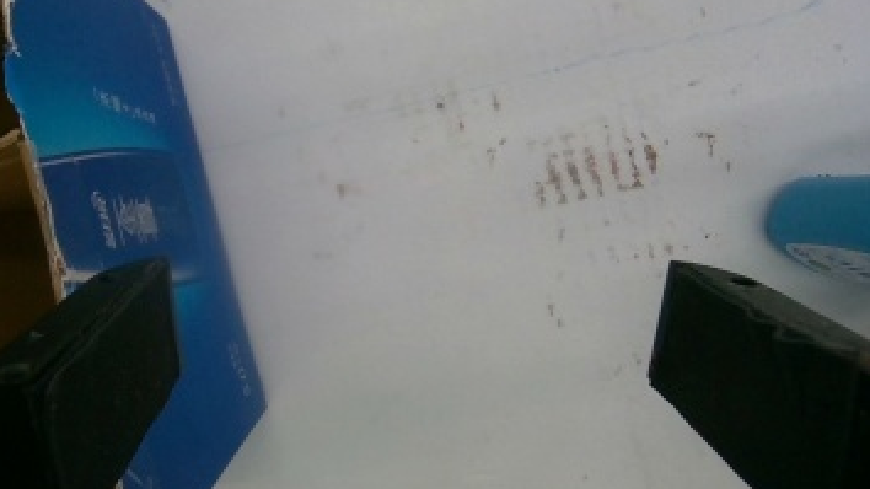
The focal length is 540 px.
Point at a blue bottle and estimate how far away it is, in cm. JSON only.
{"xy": [824, 215], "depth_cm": 26.5}
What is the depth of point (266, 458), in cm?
33.9
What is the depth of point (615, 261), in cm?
31.4
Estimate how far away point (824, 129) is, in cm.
30.0
